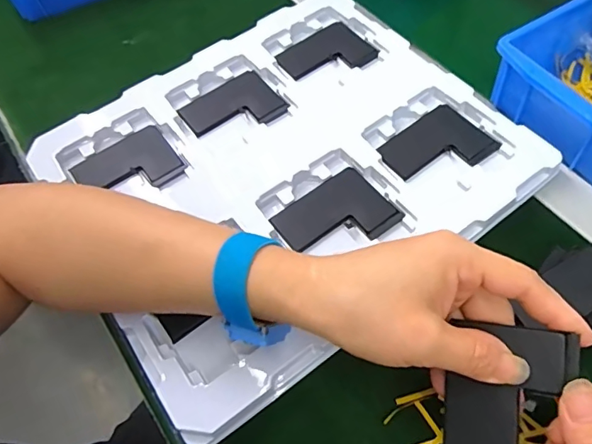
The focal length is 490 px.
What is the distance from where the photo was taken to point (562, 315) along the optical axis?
22.3cm

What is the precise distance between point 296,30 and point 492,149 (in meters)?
0.213

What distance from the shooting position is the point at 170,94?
1.380ft

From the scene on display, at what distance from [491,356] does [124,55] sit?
0.430 m

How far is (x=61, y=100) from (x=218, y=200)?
212mm

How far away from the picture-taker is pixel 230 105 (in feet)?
1.373

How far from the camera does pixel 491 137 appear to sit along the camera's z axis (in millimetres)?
377

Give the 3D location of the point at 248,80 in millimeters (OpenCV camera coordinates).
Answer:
(-43, -127, 436)

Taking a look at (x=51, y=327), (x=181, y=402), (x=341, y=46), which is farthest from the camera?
(x=51, y=327)

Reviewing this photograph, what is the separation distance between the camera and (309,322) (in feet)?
0.776

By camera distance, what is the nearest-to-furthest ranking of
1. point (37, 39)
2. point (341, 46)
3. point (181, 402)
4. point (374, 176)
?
1. point (181, 402)
2. point (374, 176)
3. point (341, 46)
4. point (37, 39)

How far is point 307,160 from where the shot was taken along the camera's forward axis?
375 millimetres

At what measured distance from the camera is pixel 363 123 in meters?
0.389

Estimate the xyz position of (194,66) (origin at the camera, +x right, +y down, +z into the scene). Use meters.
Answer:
(-0.089, -0.137, 0.431)

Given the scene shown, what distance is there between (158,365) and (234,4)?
0.394 metres

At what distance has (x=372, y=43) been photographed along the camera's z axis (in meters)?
0.442

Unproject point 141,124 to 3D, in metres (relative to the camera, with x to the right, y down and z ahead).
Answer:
(-0.130, -0.082, 0.414)

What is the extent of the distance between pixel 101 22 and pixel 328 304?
16.47 inches

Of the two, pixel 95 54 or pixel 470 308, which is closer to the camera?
pixel 470 308

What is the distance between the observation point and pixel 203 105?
1.382 feet

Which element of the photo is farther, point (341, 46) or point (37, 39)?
point (37, 39)

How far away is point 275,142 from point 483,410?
0.243m

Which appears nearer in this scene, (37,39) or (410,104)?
(410,104)
